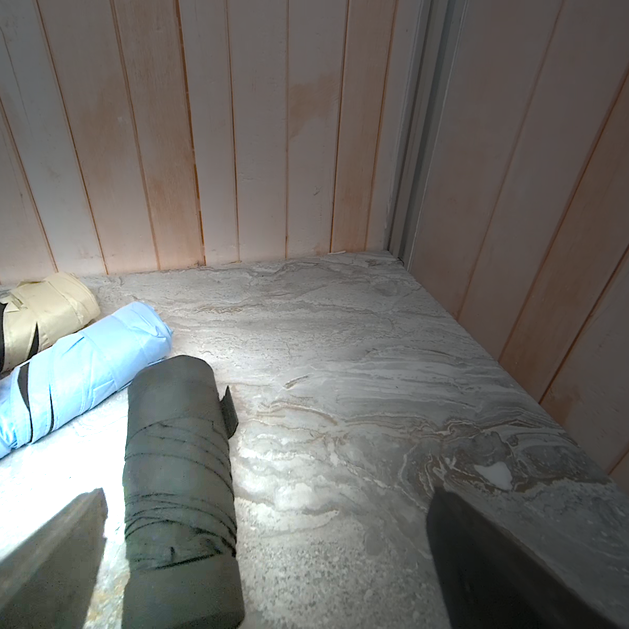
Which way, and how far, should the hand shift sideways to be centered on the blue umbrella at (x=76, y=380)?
To line the gripper up with the blue umbrella at (x=76, y=380), it needs to move 5.6 inches to the left.
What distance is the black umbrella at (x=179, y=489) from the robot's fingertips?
From the fingertips, the distance to the black umbrella at (x=179, y=489) comes to 4.6 inches.
